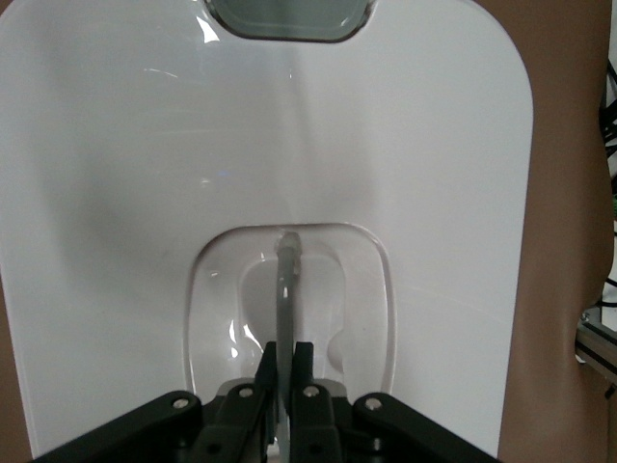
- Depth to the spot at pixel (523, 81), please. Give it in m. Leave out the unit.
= 0.160
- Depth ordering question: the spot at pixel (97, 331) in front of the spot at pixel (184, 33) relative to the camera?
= No
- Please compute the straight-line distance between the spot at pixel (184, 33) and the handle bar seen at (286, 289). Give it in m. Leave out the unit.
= 0.105
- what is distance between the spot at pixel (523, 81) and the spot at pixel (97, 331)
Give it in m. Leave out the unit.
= 0.215
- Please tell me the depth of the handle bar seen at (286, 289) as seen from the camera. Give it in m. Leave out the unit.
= 0.148
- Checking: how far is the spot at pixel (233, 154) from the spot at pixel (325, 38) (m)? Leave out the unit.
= 0.059
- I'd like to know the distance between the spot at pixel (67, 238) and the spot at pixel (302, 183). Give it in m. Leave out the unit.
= 0.101
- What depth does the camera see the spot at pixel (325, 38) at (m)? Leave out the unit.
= 0.146
